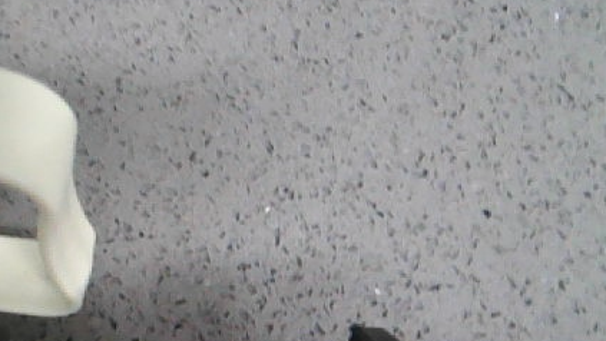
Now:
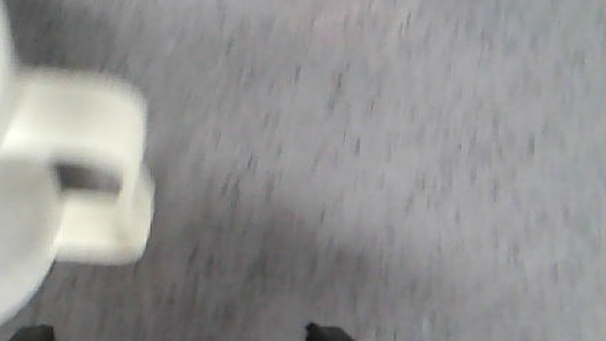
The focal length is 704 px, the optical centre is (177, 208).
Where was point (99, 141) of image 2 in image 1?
moved
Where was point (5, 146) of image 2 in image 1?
moved
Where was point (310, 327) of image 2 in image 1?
on the gripper
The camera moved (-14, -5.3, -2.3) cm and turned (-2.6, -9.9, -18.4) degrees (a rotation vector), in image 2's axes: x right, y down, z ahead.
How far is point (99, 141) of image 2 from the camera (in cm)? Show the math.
Same point in image 1: it moved, so can't triangulate
Depth by eye ≈ 15.2 cm
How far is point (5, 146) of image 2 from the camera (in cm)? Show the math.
Same point in image 1: it moved, so can't triangulate
Depth by eye ≈ 14.7 cm
